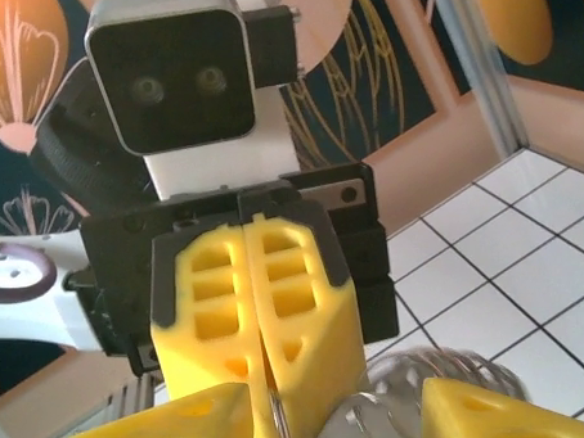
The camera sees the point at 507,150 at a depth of 0.83 metres.
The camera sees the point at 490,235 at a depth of 0.66 metres.
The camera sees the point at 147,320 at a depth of 0.18 metres.
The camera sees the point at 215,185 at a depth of 0.18 metres.
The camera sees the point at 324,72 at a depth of 0.74 metres.
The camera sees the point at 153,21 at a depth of 0.14 metres.
